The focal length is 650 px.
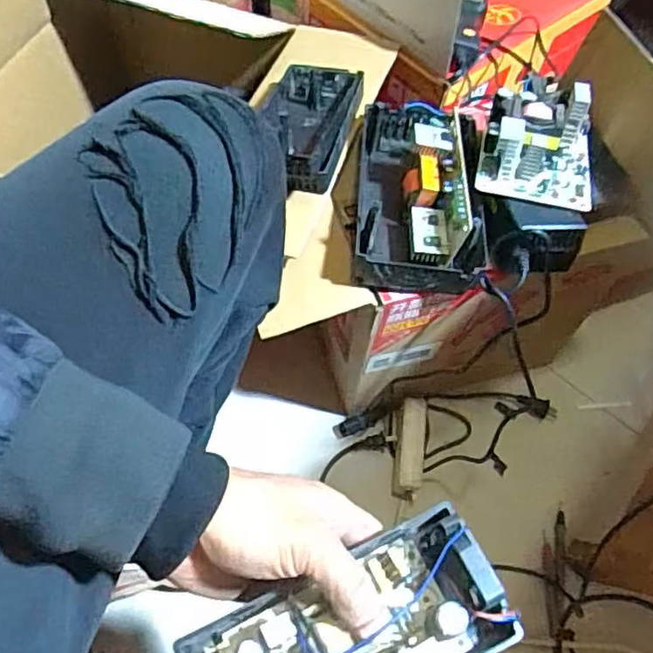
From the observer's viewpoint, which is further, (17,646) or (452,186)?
(452,186)

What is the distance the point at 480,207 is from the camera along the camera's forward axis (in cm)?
61.5

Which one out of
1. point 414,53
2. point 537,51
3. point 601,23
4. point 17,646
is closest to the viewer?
point 17,646

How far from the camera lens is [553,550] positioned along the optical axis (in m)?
0.785

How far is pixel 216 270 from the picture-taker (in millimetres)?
368

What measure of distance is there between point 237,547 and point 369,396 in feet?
1.689

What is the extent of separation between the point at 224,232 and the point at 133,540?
17.0 cm

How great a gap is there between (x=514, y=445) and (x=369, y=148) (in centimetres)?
43.3

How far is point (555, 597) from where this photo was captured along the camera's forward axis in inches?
28.71

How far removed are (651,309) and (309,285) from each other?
0.608 m

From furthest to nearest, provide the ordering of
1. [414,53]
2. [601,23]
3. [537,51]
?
[537,51] → [414,53] → [601,23]

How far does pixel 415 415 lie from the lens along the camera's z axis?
81.6 cm

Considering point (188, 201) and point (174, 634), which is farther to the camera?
point (174, 634)

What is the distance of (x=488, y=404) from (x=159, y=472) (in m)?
0.645

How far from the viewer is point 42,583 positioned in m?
0.337

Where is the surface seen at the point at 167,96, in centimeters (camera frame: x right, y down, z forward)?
(-9.2, -13.3, 38.0)

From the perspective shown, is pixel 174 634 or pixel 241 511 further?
pixel 174 634

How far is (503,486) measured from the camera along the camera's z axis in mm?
824

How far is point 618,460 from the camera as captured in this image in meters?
0.851

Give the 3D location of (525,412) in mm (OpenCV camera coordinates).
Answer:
(270, 117, 872)

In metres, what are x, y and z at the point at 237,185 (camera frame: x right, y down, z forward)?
(-0.050, -0.080, 0.370)

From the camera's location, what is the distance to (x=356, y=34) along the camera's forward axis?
2.782 ft

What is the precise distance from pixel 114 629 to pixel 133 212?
0.559m
